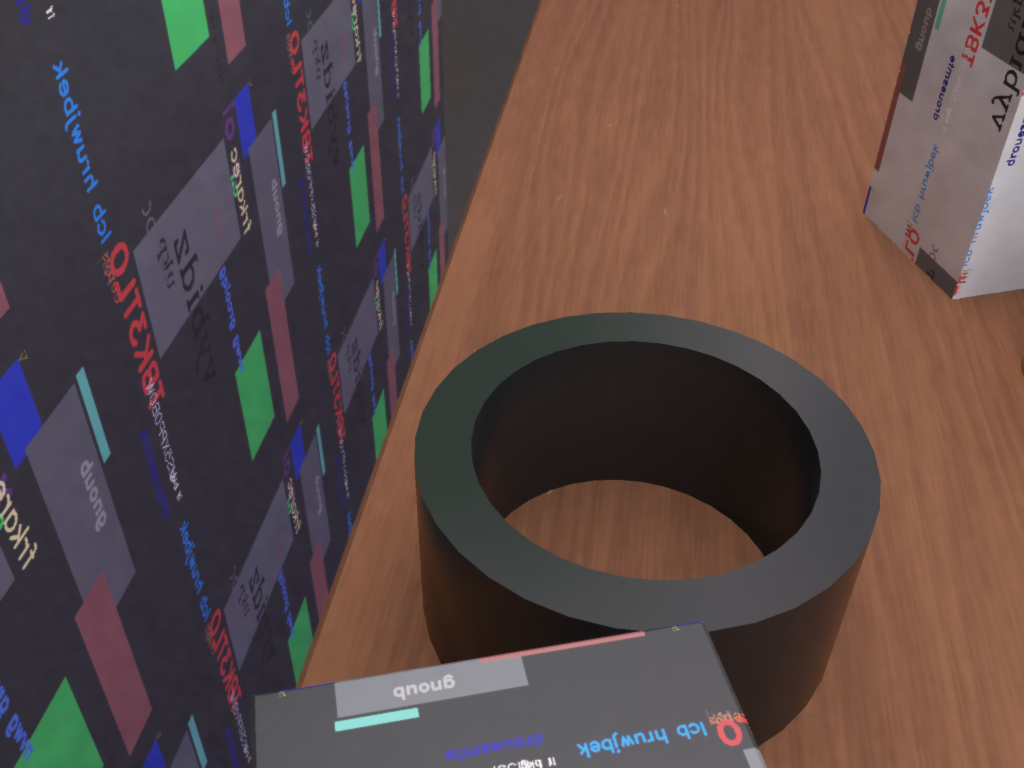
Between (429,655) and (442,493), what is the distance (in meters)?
0.049

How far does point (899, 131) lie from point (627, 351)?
177 mm

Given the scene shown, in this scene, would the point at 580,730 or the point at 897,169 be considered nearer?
the point at 580,730

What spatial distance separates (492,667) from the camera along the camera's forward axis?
0.148 meters

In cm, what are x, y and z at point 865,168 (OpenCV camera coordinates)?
(14.7, -8.9, 43.3)

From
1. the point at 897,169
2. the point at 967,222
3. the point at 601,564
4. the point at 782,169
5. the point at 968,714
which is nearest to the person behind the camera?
the point at 968,714

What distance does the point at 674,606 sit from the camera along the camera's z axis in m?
0.194

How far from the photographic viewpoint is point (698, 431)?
27.0 centimetres

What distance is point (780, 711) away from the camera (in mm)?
221

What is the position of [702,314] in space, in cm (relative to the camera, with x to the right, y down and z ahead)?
(6.4, -2.3, 35.0)

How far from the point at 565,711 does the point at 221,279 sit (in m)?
0.619

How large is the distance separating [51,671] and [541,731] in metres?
0.481

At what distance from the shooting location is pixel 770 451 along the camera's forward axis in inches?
9.95

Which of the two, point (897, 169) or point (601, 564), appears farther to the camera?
point (897, 169)

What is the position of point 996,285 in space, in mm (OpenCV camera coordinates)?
(167, -34, 359)

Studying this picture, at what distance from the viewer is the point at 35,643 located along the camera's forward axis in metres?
0.523

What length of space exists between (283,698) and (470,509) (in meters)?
0.075

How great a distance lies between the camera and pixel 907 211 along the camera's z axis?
375 millimetres

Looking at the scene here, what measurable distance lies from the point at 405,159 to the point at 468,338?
93.6 centimetres

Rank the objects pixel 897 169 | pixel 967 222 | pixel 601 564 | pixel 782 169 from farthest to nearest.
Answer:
pixel 782 169 → pixel 897 169 → pixel 967 222 → pixel 601 564

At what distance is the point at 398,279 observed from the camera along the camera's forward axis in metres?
1.261

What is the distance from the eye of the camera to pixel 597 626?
0.192 meters

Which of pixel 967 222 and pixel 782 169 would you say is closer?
pixel 967 222
